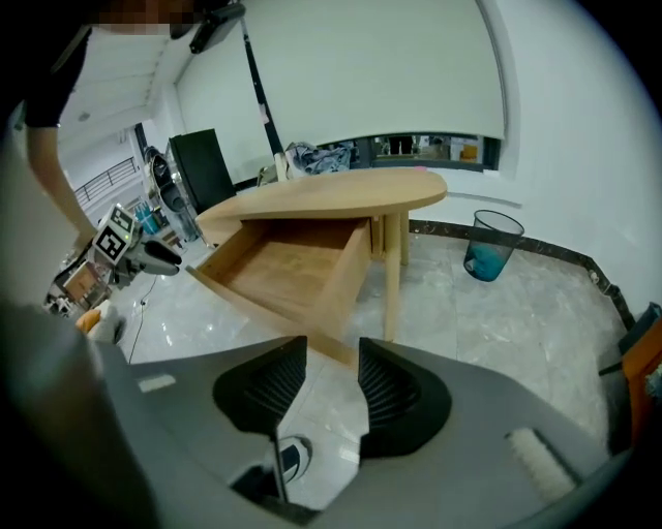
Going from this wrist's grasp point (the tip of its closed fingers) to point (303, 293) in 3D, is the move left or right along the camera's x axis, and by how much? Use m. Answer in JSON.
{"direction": "left", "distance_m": 0.044}

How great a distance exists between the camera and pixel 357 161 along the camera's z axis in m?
1.12

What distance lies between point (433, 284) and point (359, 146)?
1.03 meters

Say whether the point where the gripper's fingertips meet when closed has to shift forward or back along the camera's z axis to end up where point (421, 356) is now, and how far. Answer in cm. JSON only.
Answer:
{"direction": "back", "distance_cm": 4.3}

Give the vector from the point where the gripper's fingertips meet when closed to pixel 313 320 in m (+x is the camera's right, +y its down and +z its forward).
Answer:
(-0.012, 0.008, 0.041)

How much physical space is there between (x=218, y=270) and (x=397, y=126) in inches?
45.62

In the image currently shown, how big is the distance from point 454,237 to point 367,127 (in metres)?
0.91

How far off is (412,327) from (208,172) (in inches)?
64.89

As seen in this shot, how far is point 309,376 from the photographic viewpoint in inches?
16.36

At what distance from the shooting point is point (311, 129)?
1.01 m

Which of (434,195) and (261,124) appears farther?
(261,124)

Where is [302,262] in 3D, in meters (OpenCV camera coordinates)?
(-0.063, 0.007, 0.316)

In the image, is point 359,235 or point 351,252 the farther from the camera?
point 359,235

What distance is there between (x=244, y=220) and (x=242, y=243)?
64 millimetres

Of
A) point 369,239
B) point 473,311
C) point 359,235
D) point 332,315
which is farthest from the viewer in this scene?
point 473,311

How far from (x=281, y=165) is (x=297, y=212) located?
42.91 inches

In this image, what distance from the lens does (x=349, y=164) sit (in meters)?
1.10

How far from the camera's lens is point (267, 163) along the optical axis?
1.33m

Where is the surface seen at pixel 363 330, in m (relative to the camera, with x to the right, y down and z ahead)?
(0.107, 0.249, 0.513)

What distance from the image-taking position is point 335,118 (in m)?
0.87

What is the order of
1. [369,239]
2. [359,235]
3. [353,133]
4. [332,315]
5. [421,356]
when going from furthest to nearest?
1. [353,133]
2. [369,239]
3. [359,235]
4. [332,315]
5. [421,356]

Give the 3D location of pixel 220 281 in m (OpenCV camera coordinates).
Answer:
(-0.279, 0.055, 0.334)

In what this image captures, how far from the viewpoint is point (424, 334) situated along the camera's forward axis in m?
0.45

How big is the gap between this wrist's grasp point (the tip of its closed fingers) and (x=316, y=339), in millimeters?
41

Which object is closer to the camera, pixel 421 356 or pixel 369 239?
pixel 421 356

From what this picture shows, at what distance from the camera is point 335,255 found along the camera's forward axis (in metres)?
0.31

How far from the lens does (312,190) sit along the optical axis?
36.8cm
